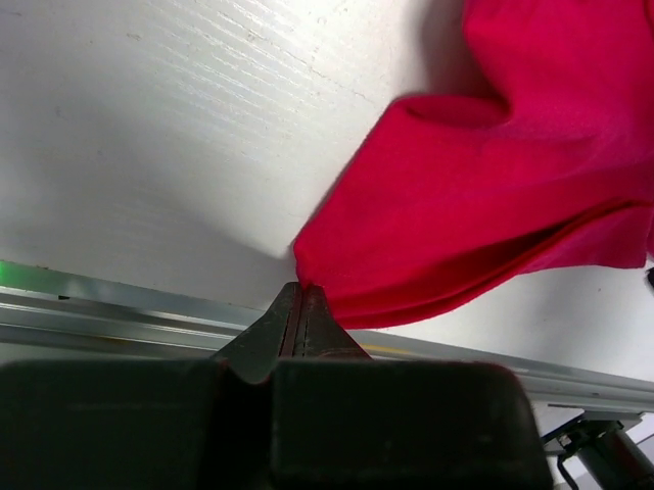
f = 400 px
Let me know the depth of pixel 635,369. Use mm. ~393 mm.
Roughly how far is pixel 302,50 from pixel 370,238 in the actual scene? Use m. ~0.068 m.
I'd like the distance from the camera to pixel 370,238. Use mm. ~146 mm.
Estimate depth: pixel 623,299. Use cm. ~27.1 cm.
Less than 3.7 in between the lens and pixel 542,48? No.
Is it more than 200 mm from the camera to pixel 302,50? No.
